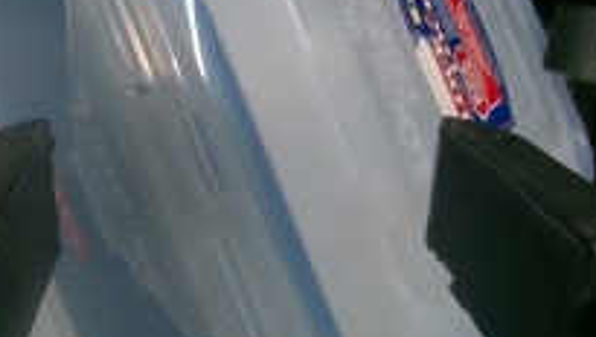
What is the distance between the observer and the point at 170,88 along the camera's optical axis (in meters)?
0.08

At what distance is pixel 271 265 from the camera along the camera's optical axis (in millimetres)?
81

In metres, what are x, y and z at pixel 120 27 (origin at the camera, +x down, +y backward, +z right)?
(-0.018, -0.078, -0.023)

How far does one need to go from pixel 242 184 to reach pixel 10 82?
0.201 feet

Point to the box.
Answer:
(295, 65)

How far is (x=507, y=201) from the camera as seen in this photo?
0.08 metres

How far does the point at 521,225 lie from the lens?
0.248 feet

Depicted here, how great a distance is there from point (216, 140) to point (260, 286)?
0.02 metres

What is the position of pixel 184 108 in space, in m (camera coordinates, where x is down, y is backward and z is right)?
(-0.007, -0.077, -0.014)

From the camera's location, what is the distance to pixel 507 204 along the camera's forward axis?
0.08 meters

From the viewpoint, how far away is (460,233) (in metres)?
0.09

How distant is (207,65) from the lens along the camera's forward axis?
7.6 centimetres

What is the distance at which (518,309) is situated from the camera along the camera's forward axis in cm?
7.8
